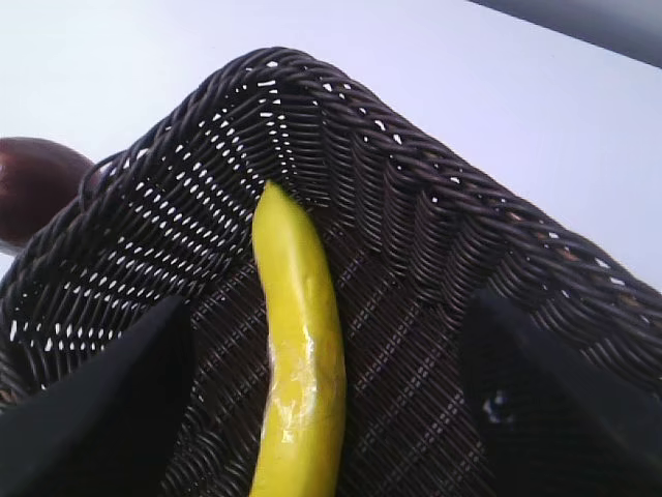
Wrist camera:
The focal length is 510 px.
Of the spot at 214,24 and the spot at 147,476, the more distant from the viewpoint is the spot at 214,24.
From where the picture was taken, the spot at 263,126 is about ten inches away.
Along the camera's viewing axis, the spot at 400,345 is ten inches out.
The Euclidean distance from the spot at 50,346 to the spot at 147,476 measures six inches.
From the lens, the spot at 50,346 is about nine inches away.
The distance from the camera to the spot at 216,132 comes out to ten inches.
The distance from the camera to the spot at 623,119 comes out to ten inches.
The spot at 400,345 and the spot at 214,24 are ten inches apart.
